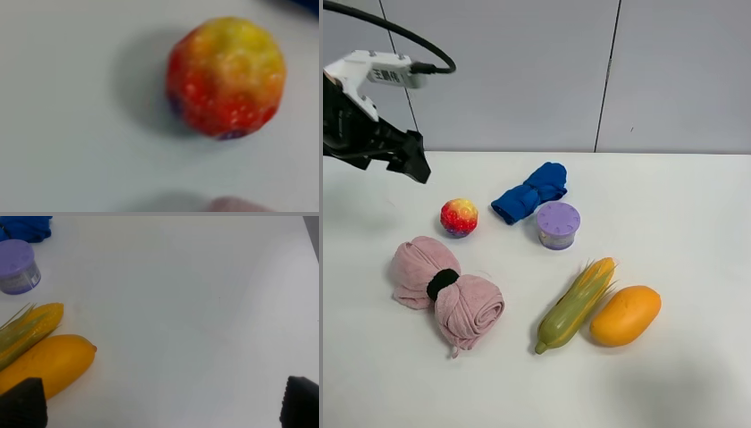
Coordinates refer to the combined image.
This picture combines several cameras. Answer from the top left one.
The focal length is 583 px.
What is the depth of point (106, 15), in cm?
38.3
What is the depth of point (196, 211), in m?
0.368
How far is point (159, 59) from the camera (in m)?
0.381
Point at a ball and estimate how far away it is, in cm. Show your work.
Pixel: (227, 77)
Edges: (180, 114), (276, 42)
Size in pixels = √((276 - 180)² + (114 - 42)²) = 120 px
Physical size ≈ 6.8 cm
Distance from the camera = focal length · physical size / size in pixels = 583 · 6.8 / 120 = 33.0 cm
